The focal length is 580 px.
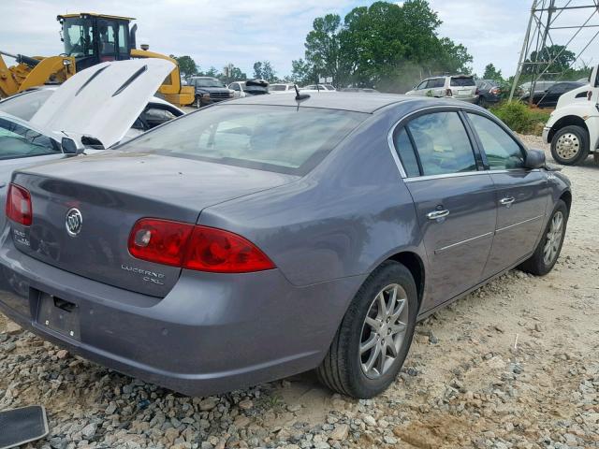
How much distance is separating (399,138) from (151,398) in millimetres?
1858

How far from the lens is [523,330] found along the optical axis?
3.93 m

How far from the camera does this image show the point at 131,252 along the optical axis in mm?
2264

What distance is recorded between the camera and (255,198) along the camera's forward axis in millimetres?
2328

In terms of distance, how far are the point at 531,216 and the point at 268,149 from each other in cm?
239

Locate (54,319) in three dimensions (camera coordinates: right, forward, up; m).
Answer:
(-1.06, 2.49, -0.41)

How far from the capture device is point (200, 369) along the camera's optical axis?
217 centimetres

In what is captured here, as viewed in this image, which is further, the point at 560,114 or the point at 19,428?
the point at 560,114

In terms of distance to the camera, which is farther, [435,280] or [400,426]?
[435,280]

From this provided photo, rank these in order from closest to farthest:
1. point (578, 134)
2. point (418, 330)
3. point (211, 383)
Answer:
point (211, 383), point (418, 330), point (578, 134)

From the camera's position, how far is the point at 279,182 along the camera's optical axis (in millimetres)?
2527

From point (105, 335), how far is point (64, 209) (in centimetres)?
59

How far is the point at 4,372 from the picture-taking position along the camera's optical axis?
3.06 m

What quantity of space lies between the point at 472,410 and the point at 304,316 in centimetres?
114

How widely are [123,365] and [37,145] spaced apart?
3.19 meters

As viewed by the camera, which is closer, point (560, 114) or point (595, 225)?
point (595, 225)

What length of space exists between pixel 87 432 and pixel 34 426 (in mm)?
242

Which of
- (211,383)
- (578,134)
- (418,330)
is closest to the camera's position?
(211,383)

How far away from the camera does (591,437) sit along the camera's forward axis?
2725 mm

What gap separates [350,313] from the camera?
2.62m

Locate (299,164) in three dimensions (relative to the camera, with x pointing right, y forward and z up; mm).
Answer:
(2, 2738, 287)

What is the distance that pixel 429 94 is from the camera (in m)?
27.0

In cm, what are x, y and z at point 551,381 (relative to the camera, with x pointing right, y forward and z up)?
(142, 324, -88)
